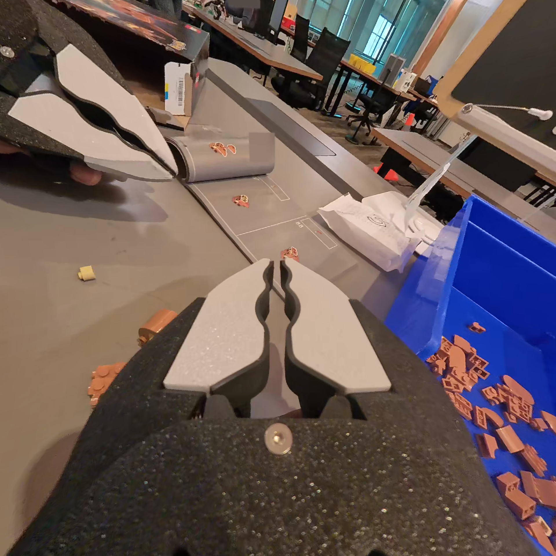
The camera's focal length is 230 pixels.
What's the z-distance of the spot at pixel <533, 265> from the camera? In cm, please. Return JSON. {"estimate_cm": 26.8}
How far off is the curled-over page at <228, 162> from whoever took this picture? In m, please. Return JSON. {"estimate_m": 0.282}
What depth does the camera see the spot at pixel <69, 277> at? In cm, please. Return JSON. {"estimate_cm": 16.6}
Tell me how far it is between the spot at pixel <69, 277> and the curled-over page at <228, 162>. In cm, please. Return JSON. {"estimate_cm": 20.2}
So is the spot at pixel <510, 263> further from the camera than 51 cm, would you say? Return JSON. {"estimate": false}
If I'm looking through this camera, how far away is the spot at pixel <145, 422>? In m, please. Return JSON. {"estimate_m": 0.055}
